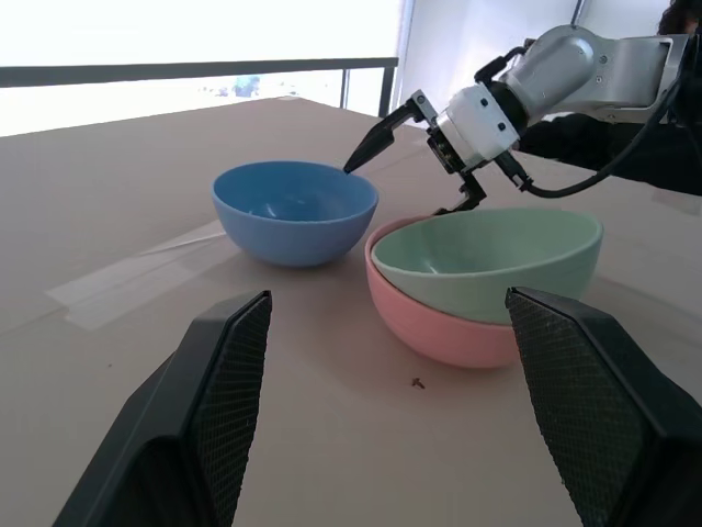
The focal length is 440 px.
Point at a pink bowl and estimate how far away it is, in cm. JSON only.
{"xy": [454, 340], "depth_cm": 25.1}
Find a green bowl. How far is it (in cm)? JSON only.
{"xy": [456, 262], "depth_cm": 35.4}
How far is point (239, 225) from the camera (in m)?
0.34
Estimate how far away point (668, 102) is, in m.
0.31
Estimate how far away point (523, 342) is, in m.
0.10
